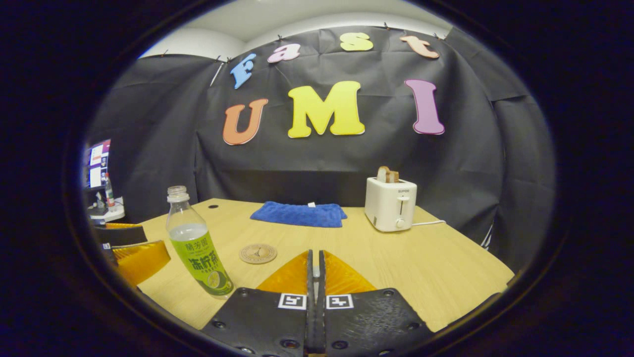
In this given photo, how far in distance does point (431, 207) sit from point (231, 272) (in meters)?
0.834

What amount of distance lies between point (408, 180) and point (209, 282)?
788 mm

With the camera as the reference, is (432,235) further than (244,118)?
No

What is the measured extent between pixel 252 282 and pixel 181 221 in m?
0.179

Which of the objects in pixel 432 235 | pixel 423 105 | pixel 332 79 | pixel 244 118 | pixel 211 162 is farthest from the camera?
pixel 211 162

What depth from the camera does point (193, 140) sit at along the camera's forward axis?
1.036 metres

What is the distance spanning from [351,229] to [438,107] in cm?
73.3

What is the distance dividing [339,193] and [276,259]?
507 millimetres

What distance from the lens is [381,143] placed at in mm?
641

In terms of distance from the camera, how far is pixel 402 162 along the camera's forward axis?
0.639m

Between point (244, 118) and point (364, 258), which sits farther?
point (244, 118)

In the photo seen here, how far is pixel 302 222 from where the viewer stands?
21.75 inches

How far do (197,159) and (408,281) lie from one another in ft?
4.972

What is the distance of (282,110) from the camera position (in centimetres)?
78.2

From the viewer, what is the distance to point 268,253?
0.344 metres

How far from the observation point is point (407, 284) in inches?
8.44

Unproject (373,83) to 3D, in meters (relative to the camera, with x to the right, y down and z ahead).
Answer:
(0.285, -0.612, 0.584)

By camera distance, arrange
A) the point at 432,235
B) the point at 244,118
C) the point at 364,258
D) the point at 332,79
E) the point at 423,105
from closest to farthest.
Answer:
the point at 364,258 → the point at 432,235 → the point at 423,105 → the point at 332,79 → the point at 244,118

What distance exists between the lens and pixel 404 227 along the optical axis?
44.8cm

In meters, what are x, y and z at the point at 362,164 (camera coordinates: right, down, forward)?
(0.209, -0.149, 0.695)

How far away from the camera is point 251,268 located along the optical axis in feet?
0.930

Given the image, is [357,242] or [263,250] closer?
[263,250]

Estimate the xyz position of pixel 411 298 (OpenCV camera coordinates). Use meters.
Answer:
(0.157, 0.193, 0.175)
